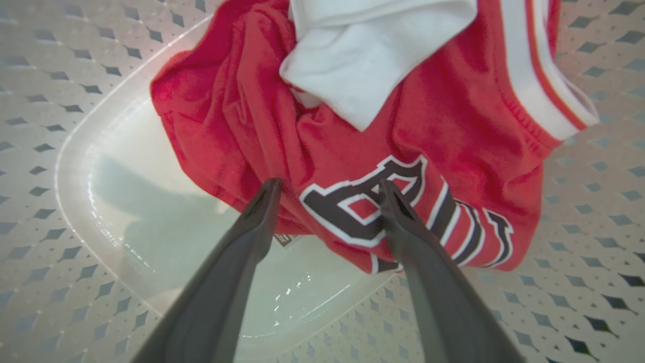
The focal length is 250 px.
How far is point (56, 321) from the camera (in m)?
0.092
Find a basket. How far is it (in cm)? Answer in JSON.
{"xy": [50, 110], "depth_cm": 9.0}
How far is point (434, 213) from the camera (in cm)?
9.4
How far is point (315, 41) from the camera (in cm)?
9.9
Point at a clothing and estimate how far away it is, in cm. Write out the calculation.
Location: (236, 116)
Endpoints: (169, 136), (570, 136)
Span in pixels = 570 - 169 = 401 px
Actual span ≈ 18.5 cm
Depth = focal length × actual span / span in pixels = 250 × 18.5 / 401 = 11.5 cm
